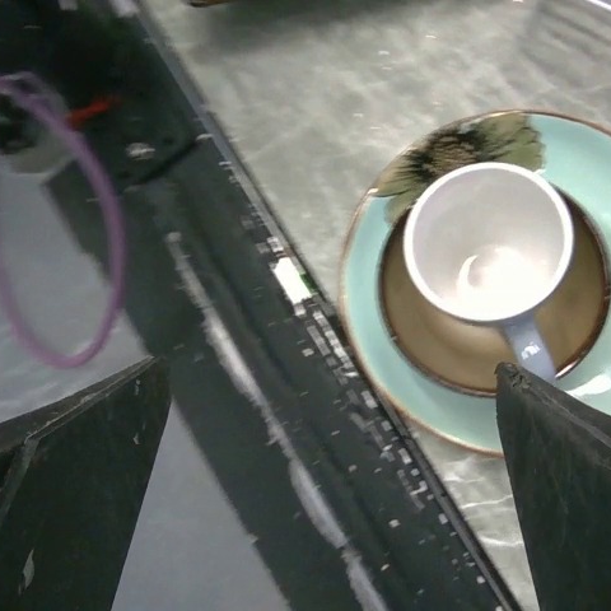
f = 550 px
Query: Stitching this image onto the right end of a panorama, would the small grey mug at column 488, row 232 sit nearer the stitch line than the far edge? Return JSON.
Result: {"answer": "no"}
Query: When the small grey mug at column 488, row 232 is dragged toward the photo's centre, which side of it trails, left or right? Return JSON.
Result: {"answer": "right"}
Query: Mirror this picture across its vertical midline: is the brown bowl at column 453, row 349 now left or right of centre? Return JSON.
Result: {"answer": "left"}
